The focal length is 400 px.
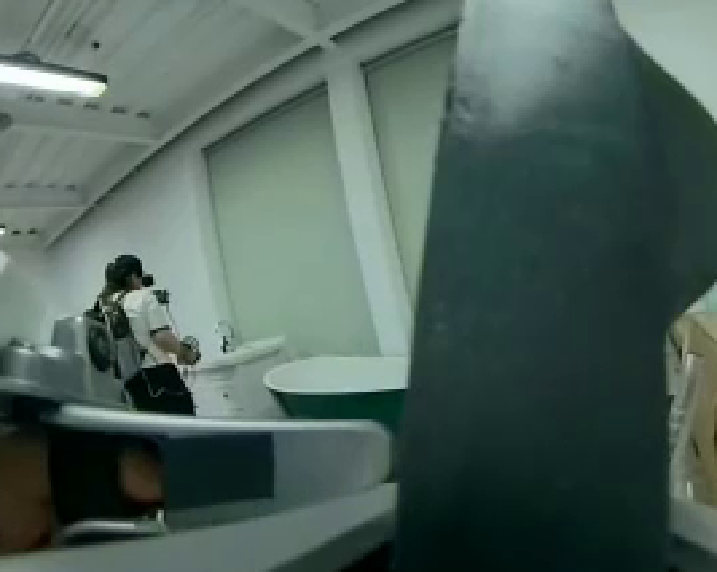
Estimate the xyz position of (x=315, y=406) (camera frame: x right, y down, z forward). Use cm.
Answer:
(-23.3, 60.5, 210.6)

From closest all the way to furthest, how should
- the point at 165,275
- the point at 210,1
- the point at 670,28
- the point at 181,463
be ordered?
1. the point at 181,463
2. the point at 670,28
3. the point at 210,1
4. the point at 165,275

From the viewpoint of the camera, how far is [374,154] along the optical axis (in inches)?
105.59

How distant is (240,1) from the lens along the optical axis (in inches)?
83.58

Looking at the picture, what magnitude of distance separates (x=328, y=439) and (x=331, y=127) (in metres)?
2.972

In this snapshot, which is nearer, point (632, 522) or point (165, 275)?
point (632, 522)

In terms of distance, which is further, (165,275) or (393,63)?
(165,275)

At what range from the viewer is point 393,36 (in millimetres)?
2433

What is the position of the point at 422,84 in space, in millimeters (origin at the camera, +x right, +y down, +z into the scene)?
(348, -1297, 2451)

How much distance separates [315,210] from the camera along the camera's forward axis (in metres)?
2.991

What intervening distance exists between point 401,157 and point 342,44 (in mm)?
933

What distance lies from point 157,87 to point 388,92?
6.189ft

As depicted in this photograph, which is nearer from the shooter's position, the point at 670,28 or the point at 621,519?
the point at 621,519

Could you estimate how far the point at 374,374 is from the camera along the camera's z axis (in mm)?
2379

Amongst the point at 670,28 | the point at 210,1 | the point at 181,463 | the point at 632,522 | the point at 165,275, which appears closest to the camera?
the point at 632,522

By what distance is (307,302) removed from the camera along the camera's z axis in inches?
122.38

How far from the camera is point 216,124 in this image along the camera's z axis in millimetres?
3445

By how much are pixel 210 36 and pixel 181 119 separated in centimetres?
94.9

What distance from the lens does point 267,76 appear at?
3076 millimetres

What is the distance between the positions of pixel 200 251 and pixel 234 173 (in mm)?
709

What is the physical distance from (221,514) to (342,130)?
2.815 m

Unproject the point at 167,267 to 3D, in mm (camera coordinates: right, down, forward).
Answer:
(-1772, -163, 3906)

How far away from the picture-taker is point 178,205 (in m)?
3.767
